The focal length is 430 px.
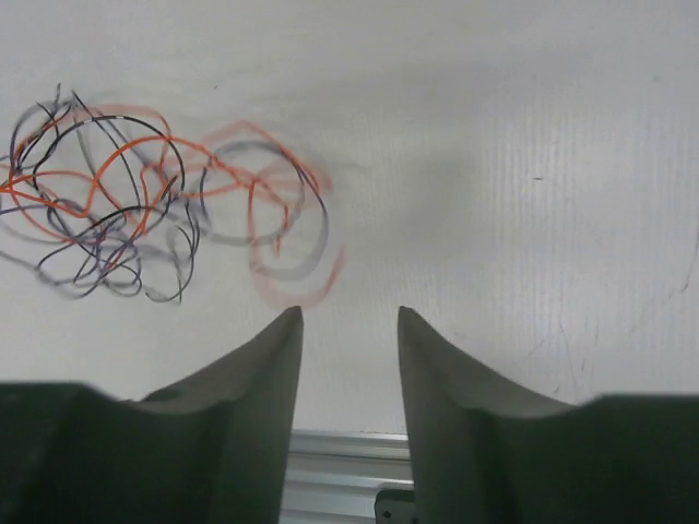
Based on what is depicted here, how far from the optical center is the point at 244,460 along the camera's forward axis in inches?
2.66

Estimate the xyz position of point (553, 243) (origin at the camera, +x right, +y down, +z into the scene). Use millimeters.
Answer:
(127, -13, 270)

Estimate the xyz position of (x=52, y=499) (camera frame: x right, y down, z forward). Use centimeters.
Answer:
(-2.2, 1.7, 3.0)

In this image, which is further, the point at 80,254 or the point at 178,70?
the point at 80,254

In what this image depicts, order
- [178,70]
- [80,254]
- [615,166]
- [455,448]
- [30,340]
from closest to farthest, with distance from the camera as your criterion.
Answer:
[455,448] < [615,166] < [178,70] < [80,254] < [30,340]

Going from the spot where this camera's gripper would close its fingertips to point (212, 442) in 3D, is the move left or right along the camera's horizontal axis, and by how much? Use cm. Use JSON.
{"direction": "left", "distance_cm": 1.7}

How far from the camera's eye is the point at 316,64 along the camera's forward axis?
0.278 metres

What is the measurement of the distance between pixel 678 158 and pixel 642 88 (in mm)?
46

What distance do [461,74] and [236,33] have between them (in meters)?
0.152

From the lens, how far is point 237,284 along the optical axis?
12.71 inches

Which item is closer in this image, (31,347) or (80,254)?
(80,254)

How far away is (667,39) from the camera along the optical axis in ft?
0.779

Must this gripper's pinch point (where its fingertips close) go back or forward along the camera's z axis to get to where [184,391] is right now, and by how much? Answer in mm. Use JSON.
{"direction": "back", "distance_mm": 77}

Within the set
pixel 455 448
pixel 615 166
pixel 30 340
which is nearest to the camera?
pixel 455 448

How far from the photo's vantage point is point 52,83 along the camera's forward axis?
318mm

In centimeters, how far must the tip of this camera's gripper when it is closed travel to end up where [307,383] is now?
20.1

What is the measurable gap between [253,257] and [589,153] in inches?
9.18

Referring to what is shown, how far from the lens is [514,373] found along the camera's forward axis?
0.296m

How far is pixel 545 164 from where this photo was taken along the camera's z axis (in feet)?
0.859

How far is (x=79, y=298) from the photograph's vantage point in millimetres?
358

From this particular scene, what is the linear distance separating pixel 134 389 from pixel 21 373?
126 mm

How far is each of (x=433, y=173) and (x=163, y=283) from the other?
0.225m

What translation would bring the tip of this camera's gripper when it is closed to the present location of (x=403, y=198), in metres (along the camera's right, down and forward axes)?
(0.034, -0.062, 0.134)

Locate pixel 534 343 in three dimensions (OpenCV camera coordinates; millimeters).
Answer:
(123, 54, 288)

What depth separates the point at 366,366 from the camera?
31.8cm

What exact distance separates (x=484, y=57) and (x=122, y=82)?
0.833 feet

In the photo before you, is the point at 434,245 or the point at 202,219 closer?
the point at 434,245
